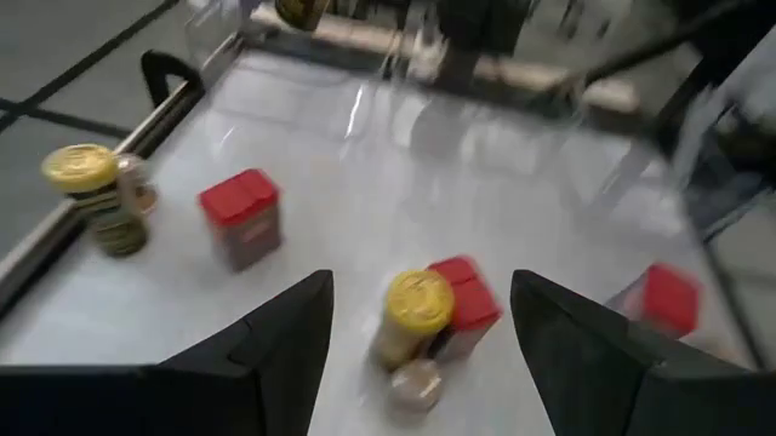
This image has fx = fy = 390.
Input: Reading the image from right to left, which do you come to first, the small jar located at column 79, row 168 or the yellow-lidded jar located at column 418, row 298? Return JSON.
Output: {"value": "the yellow-lidded jar"}
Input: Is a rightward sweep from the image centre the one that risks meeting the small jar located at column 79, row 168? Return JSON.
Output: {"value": "no"}
